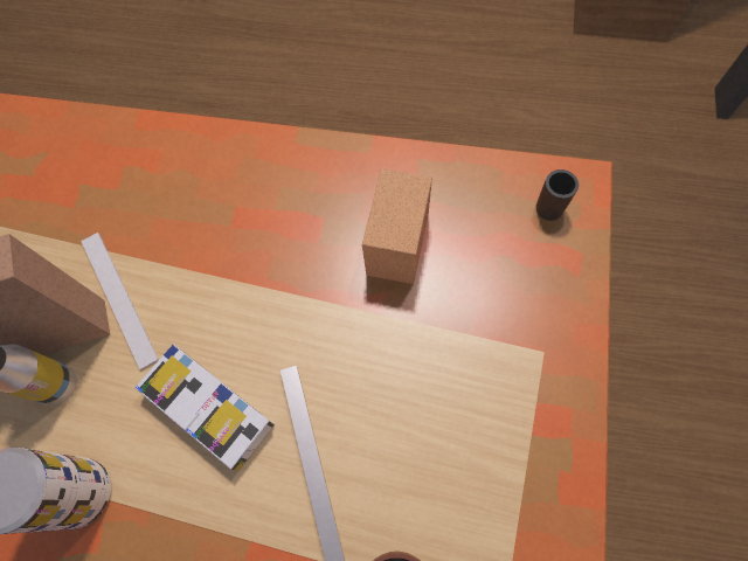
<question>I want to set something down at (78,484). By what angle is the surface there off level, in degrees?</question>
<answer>90</answer>
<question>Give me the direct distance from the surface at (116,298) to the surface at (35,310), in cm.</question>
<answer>11.3</answer>
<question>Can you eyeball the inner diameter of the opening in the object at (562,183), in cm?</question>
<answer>2.8</answer>
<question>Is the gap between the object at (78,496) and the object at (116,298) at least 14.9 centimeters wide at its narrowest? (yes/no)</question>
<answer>no</answer>
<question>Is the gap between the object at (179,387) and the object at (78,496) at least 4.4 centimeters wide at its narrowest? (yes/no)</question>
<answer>yes</answer>
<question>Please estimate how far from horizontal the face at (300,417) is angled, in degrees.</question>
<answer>1</answer>
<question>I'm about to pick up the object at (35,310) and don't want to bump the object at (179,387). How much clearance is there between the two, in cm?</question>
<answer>7.7</answer>
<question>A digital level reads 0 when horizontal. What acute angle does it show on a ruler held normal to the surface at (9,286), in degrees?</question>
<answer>0</answer>
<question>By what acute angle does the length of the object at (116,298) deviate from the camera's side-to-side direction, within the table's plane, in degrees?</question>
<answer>59</answer>
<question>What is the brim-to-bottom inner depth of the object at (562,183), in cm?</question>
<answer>5.3</answer>
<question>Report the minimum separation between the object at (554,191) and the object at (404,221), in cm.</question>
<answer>12.3</answer>
